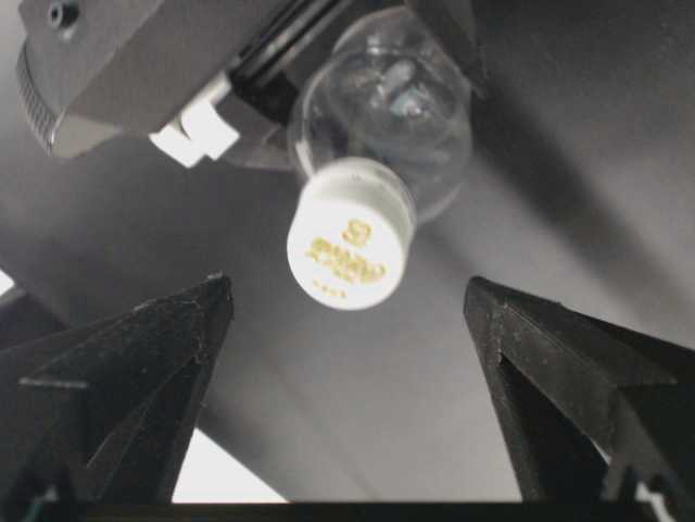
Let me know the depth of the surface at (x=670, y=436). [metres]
0.077 metres
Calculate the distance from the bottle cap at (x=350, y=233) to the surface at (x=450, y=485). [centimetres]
35.4 centimetres
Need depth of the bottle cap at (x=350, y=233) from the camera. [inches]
6.8 inches
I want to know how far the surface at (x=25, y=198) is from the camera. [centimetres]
42.3 centimetres
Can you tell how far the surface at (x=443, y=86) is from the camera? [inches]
9.6 inches
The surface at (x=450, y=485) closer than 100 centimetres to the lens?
yes
